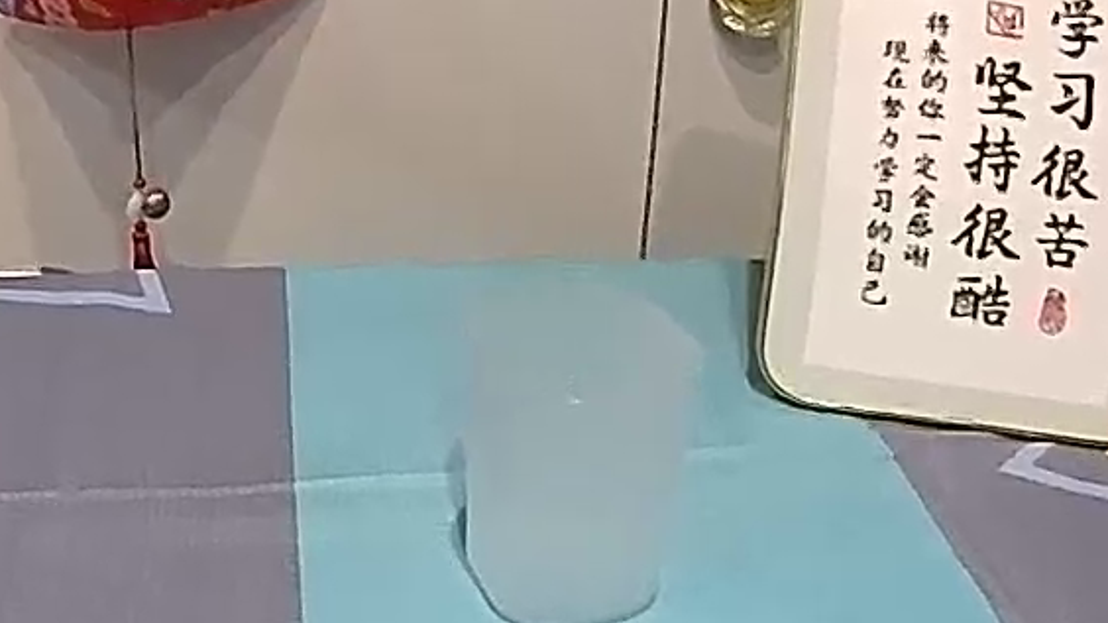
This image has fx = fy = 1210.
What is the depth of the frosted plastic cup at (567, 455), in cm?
38.9
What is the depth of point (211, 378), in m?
0.540
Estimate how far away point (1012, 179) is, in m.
0.487
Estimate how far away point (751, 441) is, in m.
0.500
